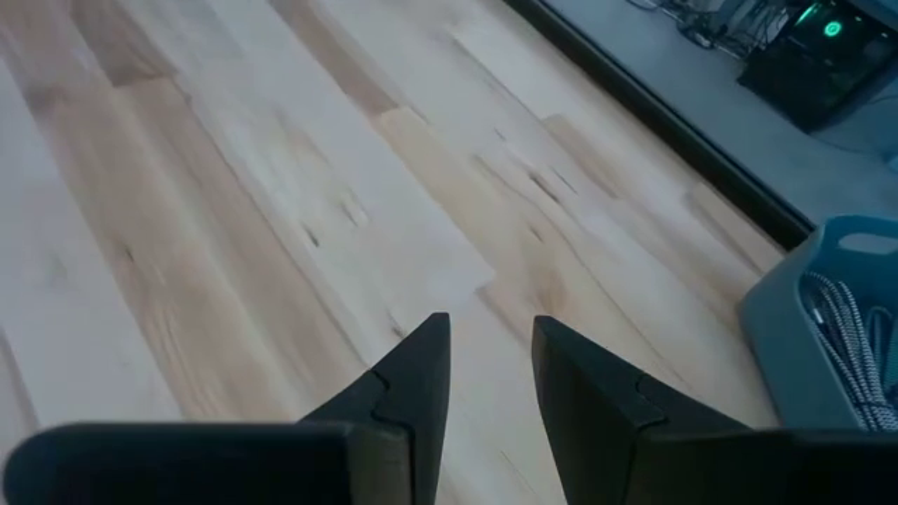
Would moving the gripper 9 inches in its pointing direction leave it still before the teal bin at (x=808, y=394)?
no
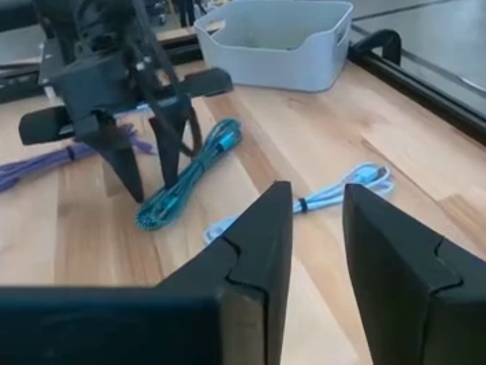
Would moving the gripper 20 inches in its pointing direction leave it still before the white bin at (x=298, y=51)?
no
